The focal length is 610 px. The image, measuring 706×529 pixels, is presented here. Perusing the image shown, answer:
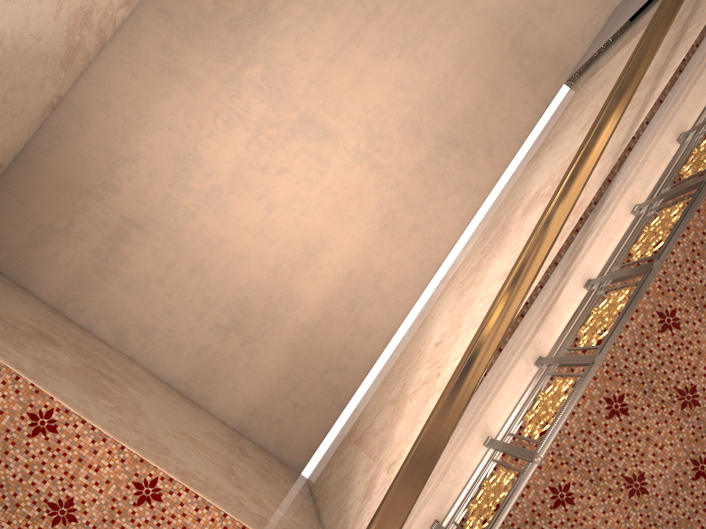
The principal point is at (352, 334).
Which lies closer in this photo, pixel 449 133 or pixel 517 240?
pixel 517 240

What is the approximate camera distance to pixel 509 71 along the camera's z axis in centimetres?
636

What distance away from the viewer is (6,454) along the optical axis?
2738mm

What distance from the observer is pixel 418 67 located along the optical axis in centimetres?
623

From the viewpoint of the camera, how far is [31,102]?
17.7 feet

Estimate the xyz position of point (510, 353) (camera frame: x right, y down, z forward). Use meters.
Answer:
(0.76, 0.09, 2.93)

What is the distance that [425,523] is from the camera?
2.70 m

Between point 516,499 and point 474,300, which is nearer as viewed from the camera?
point 516,499

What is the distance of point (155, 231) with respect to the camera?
580 centimetres

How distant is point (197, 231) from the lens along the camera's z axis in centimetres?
585

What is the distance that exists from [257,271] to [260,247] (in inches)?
9.4

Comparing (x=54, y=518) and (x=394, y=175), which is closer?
(x=54, y=518)

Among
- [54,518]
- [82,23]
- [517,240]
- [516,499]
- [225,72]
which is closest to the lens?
[516,499]

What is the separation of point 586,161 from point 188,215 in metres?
3.94

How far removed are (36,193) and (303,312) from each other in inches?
107

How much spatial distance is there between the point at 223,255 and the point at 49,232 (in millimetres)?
1612

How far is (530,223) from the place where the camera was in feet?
13.5

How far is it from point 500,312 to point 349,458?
2.33m

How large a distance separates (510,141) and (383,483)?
435cm

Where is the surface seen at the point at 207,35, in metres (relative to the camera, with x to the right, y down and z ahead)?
(-1.43, -2.94, 5.98)

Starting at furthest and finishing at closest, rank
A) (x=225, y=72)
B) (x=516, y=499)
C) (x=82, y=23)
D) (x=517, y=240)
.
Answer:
1. (x=225, y=72)
2. (x=82, y=23)
3. (x=517, y=240)
4. (x=516, y=499)

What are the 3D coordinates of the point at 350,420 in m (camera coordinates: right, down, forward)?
(-0.02, 0.81, 5.70)

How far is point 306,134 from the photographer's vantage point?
604 centimetres
